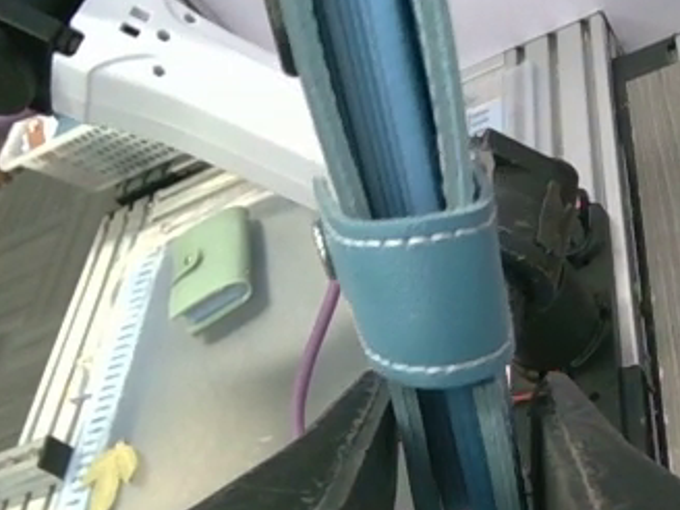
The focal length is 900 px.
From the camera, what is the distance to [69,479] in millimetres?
771

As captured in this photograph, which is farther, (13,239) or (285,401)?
(13,239)

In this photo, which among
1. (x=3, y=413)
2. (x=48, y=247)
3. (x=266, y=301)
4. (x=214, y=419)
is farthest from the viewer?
(x=48, y=247)

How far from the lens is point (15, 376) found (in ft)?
8.846

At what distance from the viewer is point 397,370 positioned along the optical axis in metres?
0.118

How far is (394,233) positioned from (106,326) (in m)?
0.813

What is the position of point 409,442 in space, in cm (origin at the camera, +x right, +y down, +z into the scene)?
(1.0, 2.6, 12.5)

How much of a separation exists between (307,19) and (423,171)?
0.86 inches

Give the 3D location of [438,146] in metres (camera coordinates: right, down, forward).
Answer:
(0.012, -0.013, 0.108)

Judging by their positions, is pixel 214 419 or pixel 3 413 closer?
pixel 214 419

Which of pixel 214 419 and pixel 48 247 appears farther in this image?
pixel 48 247

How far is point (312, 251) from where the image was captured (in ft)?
2.492

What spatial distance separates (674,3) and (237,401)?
1.540 feet

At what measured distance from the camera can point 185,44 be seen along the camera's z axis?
426 millimetres

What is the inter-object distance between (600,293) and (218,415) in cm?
32.2

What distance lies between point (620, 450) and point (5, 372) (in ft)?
9.314

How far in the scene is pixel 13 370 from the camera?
272.1cm

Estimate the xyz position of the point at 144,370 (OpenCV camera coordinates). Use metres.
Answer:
(-0.165, 0.100, 0.808)

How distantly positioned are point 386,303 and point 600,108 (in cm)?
57.9

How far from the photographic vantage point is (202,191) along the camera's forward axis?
3.066 ft

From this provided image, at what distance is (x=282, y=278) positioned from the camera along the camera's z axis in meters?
0.761

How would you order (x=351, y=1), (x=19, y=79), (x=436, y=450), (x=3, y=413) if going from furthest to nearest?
(x=3, y=413) → (x=19, y=79) → (x=436, y=450) → (x=351, y=1)

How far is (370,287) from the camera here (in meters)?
0.113
